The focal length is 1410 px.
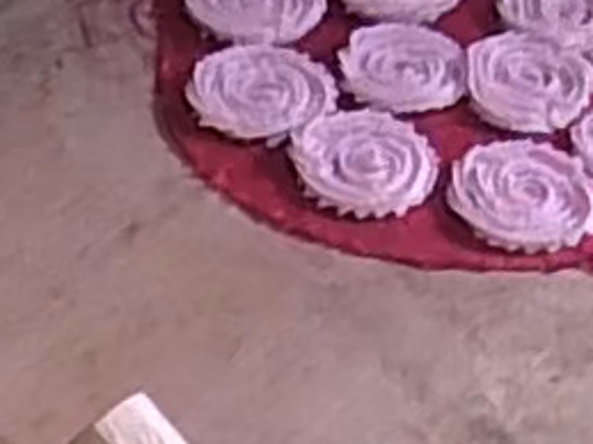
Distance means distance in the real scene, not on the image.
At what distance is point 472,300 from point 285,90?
17.2cm

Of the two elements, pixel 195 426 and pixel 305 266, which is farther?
pixel 305 266

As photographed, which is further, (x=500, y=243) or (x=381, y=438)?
(x=500, y=243)

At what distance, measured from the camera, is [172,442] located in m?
0.301

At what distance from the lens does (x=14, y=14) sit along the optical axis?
82.6cm

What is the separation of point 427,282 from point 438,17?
0.209 m

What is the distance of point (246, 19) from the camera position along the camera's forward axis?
81.4cm

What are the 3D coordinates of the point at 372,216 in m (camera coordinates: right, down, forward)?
(0.038, -0.003, 0.707)

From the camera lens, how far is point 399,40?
0.805 meters

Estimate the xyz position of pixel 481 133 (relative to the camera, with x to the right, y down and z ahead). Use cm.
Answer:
(9.9, -4.7, 75.1)

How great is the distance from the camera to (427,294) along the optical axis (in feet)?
2.216

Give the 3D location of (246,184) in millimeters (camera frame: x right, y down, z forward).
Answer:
(-25, -19, 720)

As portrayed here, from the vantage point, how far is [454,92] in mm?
776

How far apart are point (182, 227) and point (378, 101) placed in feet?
0.455

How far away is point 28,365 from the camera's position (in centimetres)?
64.1

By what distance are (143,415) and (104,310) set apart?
36.8 centimetres

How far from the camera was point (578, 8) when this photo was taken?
0.830m

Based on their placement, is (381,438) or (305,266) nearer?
(381,438)

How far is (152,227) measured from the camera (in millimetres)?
702

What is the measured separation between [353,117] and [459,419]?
201 millimetres

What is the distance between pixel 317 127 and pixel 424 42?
0.098 metres
